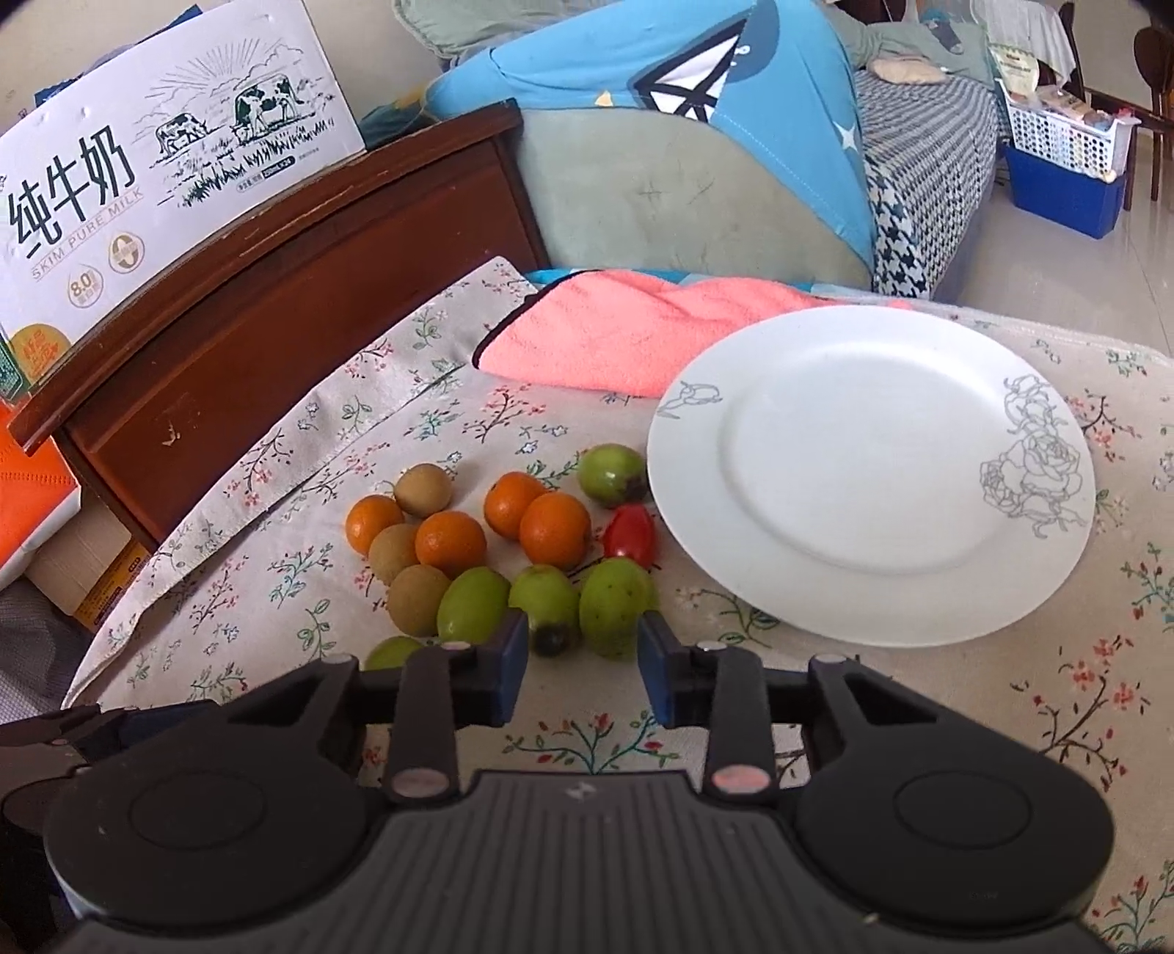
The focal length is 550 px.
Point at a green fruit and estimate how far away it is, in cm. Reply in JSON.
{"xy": [613, 475], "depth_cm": 23.4}
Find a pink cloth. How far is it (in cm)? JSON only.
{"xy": [613, 329], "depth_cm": 32.1}
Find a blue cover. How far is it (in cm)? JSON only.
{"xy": [764, 71], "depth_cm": 26.7}
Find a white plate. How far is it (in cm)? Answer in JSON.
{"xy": [874, 475], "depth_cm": 20.7}
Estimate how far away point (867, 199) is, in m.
0.310
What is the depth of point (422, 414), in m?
0.369
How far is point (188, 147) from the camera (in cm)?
27.9
